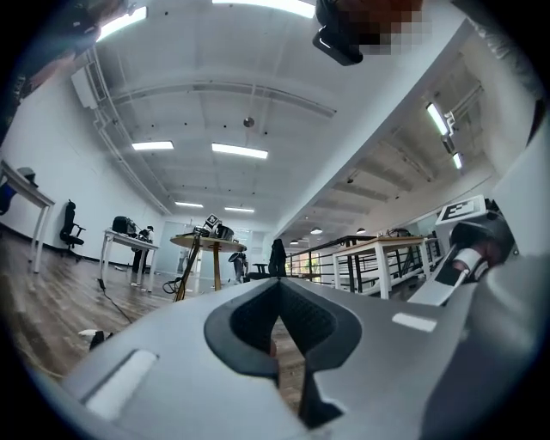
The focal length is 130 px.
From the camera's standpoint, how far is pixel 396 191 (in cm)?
1375.2

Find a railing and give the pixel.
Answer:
[361,259]

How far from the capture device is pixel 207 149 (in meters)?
9.20

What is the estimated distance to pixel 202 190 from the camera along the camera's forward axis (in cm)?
1451.2

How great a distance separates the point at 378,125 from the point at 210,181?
15120 millimetres

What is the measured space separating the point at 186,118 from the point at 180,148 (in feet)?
10.55

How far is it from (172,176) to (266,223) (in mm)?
13231

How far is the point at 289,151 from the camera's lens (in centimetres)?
981.6

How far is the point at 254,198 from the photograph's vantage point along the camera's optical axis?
55.023 feet

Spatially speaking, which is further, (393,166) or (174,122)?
(393,166)

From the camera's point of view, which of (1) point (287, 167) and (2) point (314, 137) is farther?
(1) point (287, 167)

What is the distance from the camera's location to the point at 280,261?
6.61m

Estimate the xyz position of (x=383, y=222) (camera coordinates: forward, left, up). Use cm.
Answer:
(1570.3, -1475.8, -55.0)

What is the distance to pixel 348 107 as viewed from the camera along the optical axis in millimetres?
5001

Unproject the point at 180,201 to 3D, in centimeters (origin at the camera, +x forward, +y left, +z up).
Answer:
(1475.3, 1350.7, 226.3)

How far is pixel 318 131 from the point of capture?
26.027ft

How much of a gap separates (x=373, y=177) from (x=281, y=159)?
10085 millimetres
